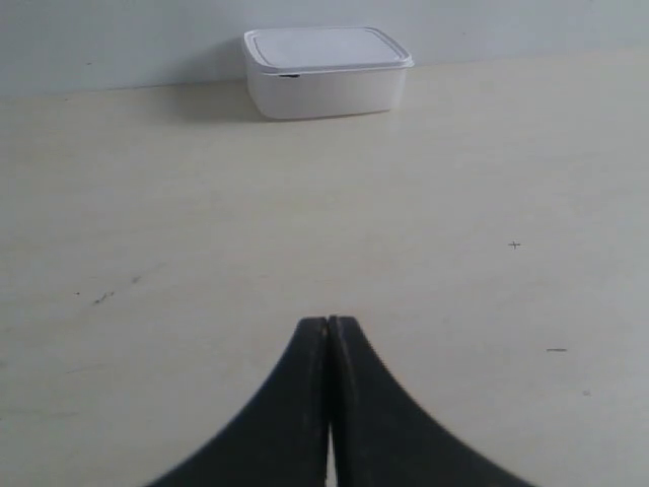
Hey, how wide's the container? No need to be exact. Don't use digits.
One hundred seventy-eight millimetres
